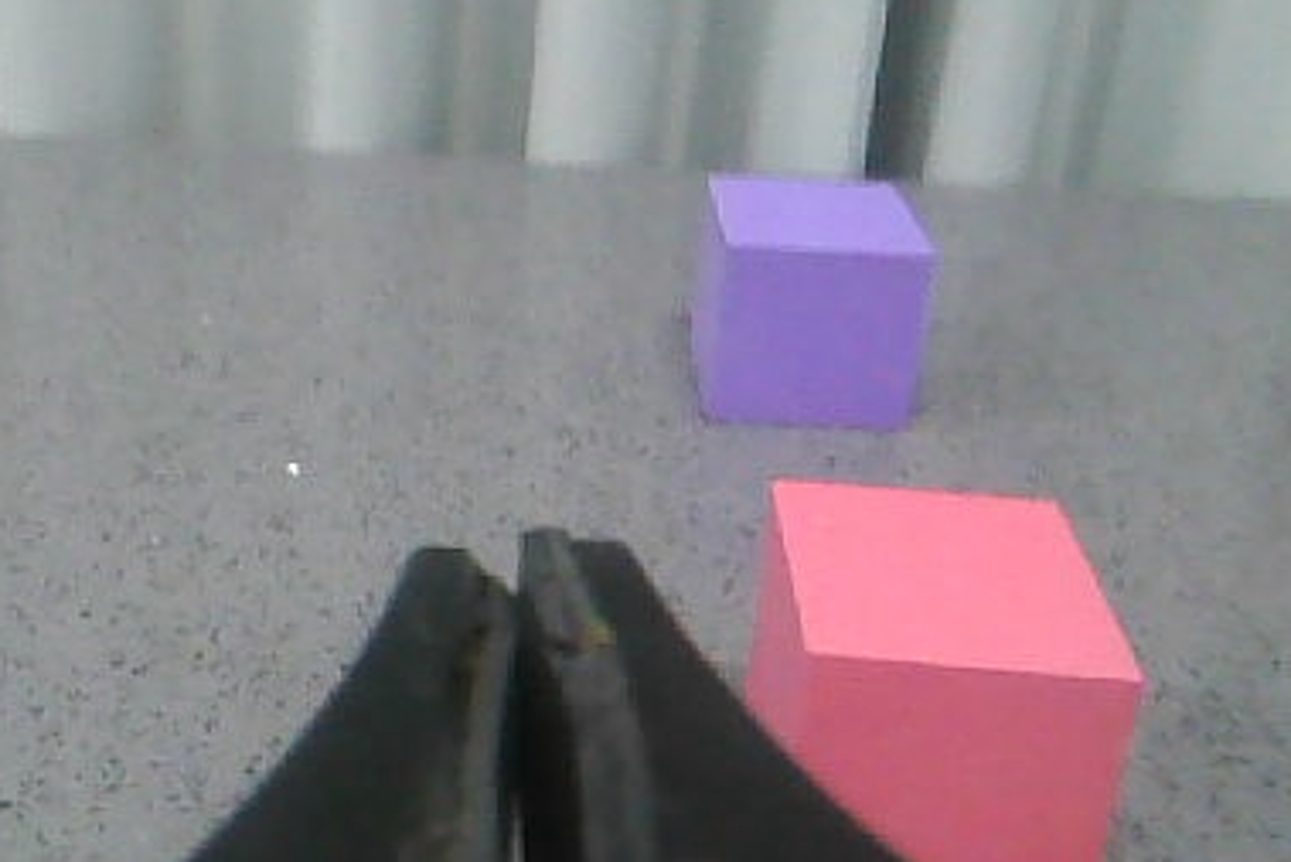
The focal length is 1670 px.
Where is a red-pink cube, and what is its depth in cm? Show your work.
Pixel: (941, 666)
Edge pixels: (752, 677), (1133, 729)
Apparent span = √((1133 − 752)² + (729 − 677)²) = 385 px
Physical span ≈ 7.5 cm
Depth = focal length × physical span / apparent span = 1670 × 7.5 / 385 = 32.5 cm
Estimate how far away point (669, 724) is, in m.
0.090
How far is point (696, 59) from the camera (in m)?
0.733
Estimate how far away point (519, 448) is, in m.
0.485
